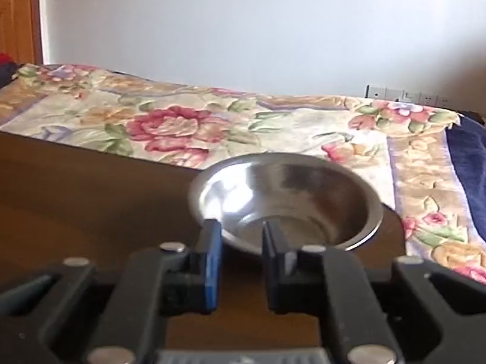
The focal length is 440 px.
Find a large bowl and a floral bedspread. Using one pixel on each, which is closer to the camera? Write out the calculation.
Large bowl: pixel (319, 203), depth ≈ 31.0 cm
Floral bedspread: pixel (396, 144), depth ≈ 106.0 cm
Comparison: 31.0 < 106.0
Closer: large bowl
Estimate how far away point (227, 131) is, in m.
1.114
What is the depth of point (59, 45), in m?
2.271
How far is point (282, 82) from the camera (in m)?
2.064
